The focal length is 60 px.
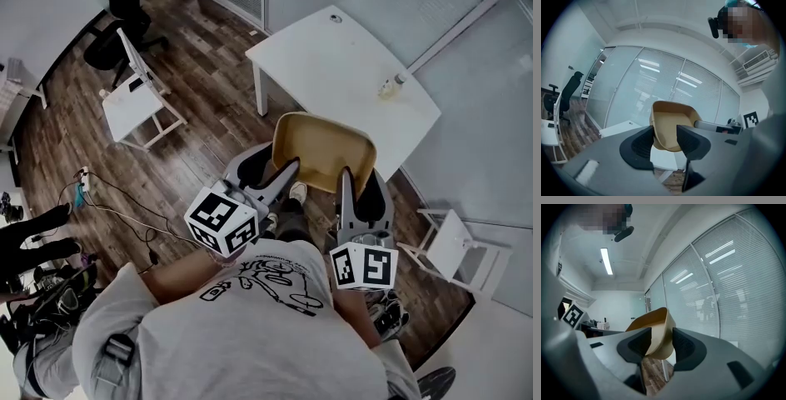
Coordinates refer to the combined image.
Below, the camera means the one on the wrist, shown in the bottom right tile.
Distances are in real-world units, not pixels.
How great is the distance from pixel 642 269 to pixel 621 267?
1.02 metres

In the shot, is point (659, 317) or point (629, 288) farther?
point (629, 288)

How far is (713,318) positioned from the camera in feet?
2.06

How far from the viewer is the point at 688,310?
977 mm

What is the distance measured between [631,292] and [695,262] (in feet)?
10.21

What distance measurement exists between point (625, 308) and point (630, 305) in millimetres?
312

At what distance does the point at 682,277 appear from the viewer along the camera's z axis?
105.6cm

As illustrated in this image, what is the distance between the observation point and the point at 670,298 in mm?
1375

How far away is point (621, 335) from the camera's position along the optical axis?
0.06 meters

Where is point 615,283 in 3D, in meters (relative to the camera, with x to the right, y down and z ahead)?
(-2.670, -0.923, 2.542)

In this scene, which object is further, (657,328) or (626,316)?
(626,316)

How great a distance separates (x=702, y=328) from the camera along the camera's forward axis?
0.73 m

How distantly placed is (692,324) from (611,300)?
3486 millimetres

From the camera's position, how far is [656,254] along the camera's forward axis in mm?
1896

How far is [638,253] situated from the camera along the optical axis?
5.823ft

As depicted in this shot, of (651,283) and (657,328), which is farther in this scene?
(651,283)

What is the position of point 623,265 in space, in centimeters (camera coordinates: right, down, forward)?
(-185.3, -161.8, 208.8)

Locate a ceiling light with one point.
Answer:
(607, 261)
